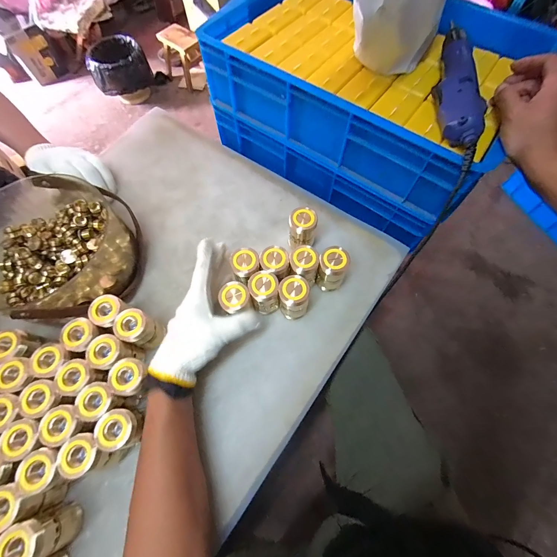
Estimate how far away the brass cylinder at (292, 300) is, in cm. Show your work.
Opposite edges: (294, 274), (294, 319)
True size across the line of sight ≈ 6.3 cm
Size in pixels = 319 - 274 = 45 px
Focal length ≈ 290 px
Distance from the camera = focal length · true size / size in pixels = 290 · 6.3 / 45 = 40.6 cm
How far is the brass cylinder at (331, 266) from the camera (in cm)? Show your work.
Opposite edges: (333, 246), (333, 290)
True size across the line of sight ≈ 6.5 cm
Size in pixels = 290 - 246 = 44 px
Distance from the camera = focal length · true size / size in pixels = 290 · 6.5 / 44 = 42.8 cm
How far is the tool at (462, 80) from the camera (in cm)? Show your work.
Opposite edges: (446, 33), (468, 147)
True size across the line of sight ≈ 15.0 cm
Size in pixels = √((468 - 446)² + (147 - 33)²) = 116 px
Distance from the camera = focal length · true size / size in pixels = 290 · 15.0 / 116 = 37.5 cm
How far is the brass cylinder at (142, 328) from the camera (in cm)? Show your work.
Opposite edges: (115, 319), (163, 337)
True size across the line of sight ≈ 6.8 cm
Size in pixels = √((163 - 115)² + (337 - 319)²) = 51 px
Distance from the camera = focal length · true size / size in pixels = 290 · 6.8 / 51 = 38.7 cm
